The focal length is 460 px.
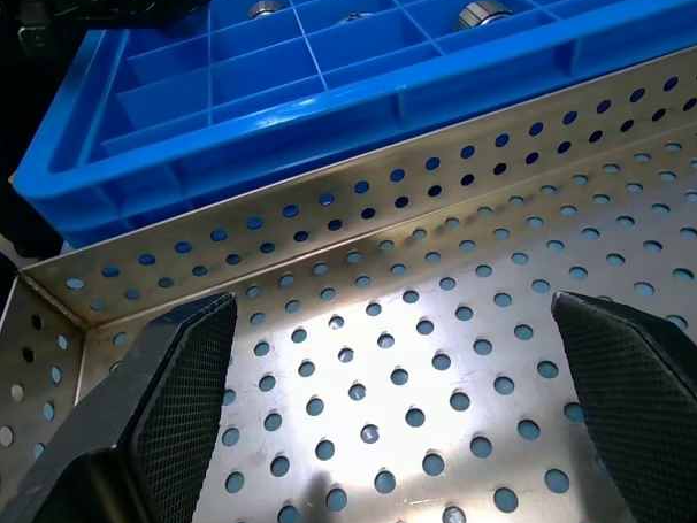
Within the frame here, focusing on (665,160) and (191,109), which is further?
(191,109)

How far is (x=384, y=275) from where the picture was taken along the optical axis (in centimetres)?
18.7

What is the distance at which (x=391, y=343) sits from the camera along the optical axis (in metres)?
0.166

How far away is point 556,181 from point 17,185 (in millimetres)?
227

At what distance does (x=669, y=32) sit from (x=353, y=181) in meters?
0.142

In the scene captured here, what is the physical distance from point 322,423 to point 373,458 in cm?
2.0

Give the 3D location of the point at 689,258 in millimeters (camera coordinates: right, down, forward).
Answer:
(125, -1, 166)

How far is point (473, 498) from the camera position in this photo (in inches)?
5.05

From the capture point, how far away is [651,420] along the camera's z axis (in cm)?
7.0

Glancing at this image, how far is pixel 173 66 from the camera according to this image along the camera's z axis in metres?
0.291

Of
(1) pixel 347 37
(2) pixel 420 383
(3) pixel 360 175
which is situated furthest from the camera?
(1) pixel 347 37

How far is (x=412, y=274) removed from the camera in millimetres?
185

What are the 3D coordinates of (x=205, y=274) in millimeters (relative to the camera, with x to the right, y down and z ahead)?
(-62, 6, 194)

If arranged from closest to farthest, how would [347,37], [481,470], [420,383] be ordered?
[481,470], [420,383], [347,37]

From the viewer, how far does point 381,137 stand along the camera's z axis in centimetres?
17.9

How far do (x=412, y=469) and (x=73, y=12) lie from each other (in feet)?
0.862

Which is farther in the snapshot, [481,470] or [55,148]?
[55,148]

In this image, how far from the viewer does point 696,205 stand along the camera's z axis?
0.181 m

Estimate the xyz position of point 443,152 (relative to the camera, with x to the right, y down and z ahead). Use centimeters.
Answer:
(3.8, -4.4, 18.3)

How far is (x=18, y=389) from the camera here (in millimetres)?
152

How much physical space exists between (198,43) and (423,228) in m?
0.200

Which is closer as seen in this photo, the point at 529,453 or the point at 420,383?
the point at 529,453

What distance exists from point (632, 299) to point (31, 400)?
21.3cm
